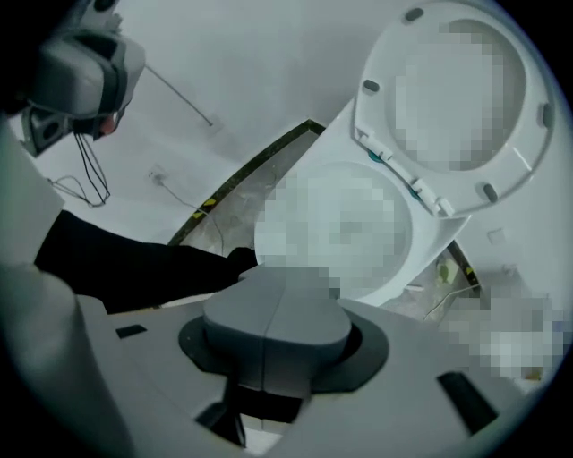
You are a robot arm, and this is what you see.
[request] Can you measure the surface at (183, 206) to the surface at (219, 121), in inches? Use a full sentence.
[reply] Measured point to point, the surface at (183, 206) and the surface at (219, 121) are 19.0 in apart.
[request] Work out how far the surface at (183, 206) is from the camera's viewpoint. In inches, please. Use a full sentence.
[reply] Along the camera's viewing axis, the surface at (183, 206) is 25.5 in out.
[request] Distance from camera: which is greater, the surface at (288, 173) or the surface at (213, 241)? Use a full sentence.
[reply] Looking at the surface at (288, 173) and the surface at (213, 241), the one further back is the surface at (213, 241).
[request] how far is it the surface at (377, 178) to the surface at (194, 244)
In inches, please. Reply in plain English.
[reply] Straight-line distance, the surface at (377, 178) to the surface at (194, 244): 39.3 in.
